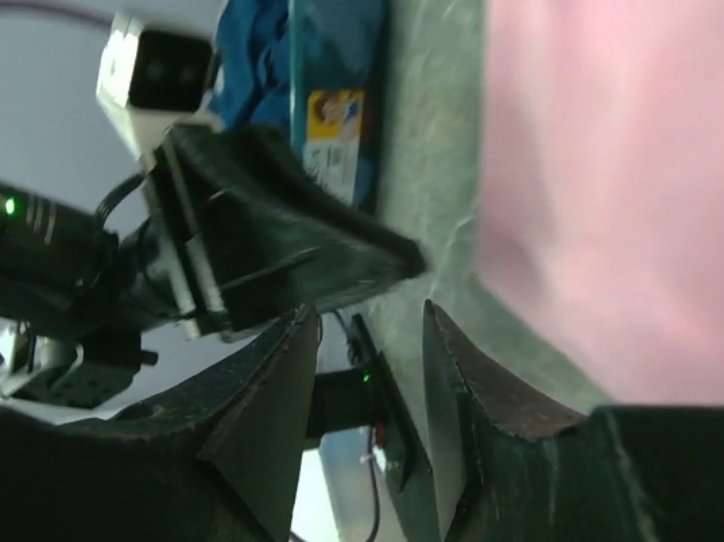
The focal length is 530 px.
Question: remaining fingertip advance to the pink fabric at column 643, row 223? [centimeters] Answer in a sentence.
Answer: Moving straight along its axis, the tool tip reaches the level of the pink fabric at column 643, row 223 after 3.0 cm.

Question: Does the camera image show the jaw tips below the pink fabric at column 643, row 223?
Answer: Yes.

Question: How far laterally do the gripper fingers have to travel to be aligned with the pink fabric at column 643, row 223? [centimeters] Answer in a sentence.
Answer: The horizontal offset in the image from the tool tip to the pink fabric at column 643, row 223 is 8.4 cm to the right.

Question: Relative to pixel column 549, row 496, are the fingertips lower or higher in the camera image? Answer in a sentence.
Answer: The fingertips are higher in the camera image.

